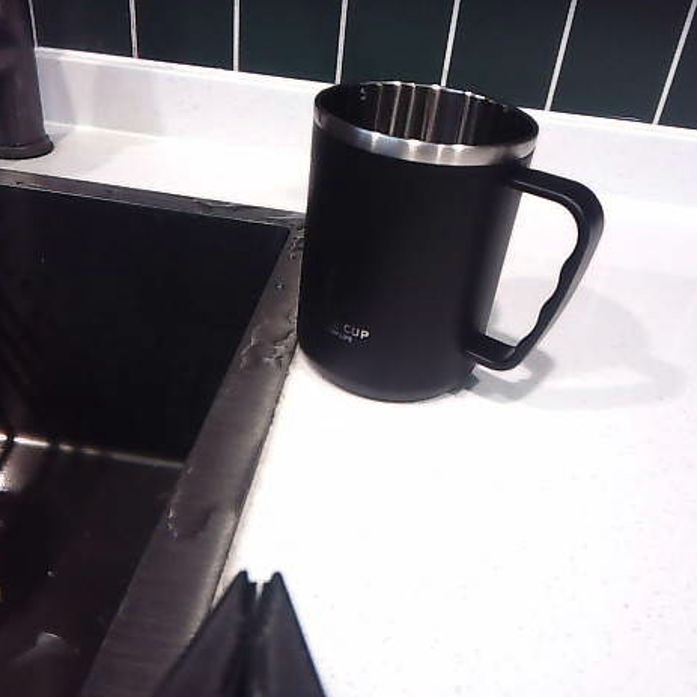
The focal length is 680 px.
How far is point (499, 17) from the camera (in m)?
0.473
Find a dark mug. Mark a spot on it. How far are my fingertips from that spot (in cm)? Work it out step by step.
Where the fingertips would meet: pixel (266, 600), depth ≈ 9.6 cm
Dark mug: pixel (420, 176), depth ≈ 23.0 cm
Forward = object depth - fingertip depth = 23.0 - 9.6 = 13.4 cm
Right of the fingertips ≈ 3.9 cm
Down from the fingertips ≈ -9.0 cm
Straight-line distance = sqrt(forward^2 + right^2 + down^2) = sqrt(13.4^2 + 3.9^2 + (-9.0)^2) = 16.6 cm
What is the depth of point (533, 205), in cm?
49.5
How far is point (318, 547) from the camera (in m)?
0.221
